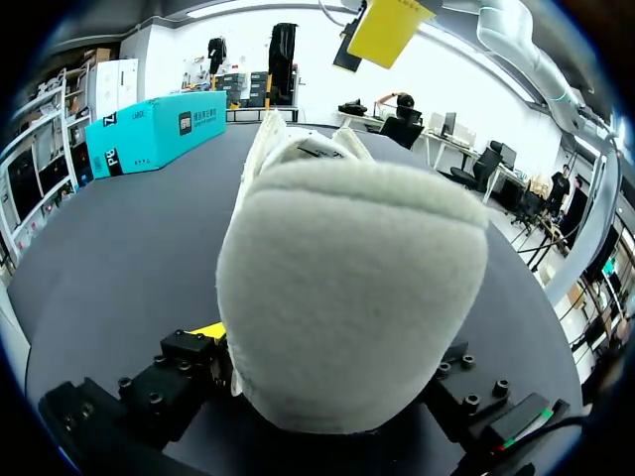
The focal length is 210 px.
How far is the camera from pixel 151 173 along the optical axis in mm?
313

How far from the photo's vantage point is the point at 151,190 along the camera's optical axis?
0.843 feet

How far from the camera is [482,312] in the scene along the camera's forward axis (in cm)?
14.7

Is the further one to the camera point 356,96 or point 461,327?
point 356,96

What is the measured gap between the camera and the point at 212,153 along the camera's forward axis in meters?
0.407

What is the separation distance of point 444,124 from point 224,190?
3445 millimetres

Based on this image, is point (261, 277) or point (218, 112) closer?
point (261, 277)

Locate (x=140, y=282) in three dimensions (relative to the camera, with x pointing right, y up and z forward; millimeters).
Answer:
(-153, -34, 133)

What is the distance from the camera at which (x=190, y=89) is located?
217.0 centimetres

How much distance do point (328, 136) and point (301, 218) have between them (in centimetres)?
66.4

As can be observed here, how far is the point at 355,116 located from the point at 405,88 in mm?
1108

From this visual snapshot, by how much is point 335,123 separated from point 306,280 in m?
3.178

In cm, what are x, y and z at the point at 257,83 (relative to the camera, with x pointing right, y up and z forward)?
(-73.4, 201.1, 200.6)

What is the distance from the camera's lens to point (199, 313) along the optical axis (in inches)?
4.99

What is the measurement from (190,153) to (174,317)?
1.471 feet

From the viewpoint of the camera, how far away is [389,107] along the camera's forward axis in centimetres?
232.4

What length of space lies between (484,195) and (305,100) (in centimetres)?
333.7

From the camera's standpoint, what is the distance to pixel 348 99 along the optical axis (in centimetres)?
243.9

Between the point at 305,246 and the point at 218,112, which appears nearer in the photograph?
the point at 305,246

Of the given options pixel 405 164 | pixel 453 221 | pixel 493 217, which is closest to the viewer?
pixel 453 221

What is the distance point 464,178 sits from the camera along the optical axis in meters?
2.140

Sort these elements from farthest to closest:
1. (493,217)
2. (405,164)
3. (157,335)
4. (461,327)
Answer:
1. (493,217)
2. (405,164)
3. (461,327)
4. (157,335)

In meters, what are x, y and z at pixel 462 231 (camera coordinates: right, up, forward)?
(0.034, 0.003, 0.039)
